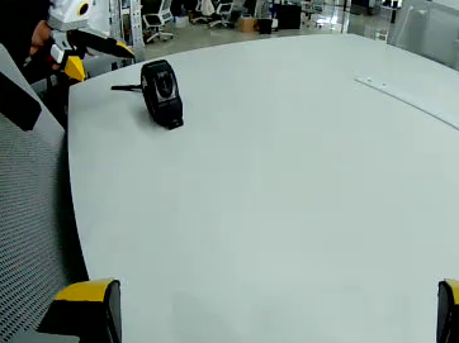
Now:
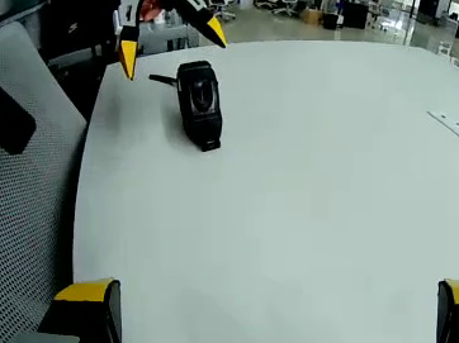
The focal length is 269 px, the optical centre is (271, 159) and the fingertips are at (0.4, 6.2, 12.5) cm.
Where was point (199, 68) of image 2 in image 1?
[159, 65]
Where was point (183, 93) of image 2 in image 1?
[148, 86]
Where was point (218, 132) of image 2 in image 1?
[180, 112]
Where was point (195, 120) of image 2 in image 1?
[160, 105]
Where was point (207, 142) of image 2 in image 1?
[172, 121]
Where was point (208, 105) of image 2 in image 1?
[170, 92]
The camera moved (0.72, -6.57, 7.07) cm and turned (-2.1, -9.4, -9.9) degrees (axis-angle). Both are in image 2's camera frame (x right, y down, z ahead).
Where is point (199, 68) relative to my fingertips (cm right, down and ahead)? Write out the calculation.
Match in image 1: (159, 65)
Lens distortion: too large to triangulate
Estimated depth ≈ 29.6 cm
Right of the camera ≈ -8.5 cm
Down from the camera ≈ -10.6 cm
From the fingertips = (right, down, depth) - fingertips = (-8.5, -10.6, 29.6) - (0.4, 6.2, 12.5) = (-8.9, -16.8, 17.1) cm
Between the fingers? no
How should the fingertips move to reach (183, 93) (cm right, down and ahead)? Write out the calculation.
Match in image 1: (148, 86)
Lens distortion: too large to triangulate
Estimated depth ≈ 30.0 cm
Right of the camera ≈ -10.5 cm
Down from the camera ≈ -7.8 cm
From the fingertips = (right, down, depth) - fingertips = (-10.5, -7.8, 30.0) - (0.4, 6.2, 12.5) = (-10.9, -14.0, 17.5) cm
Between the fingers? no
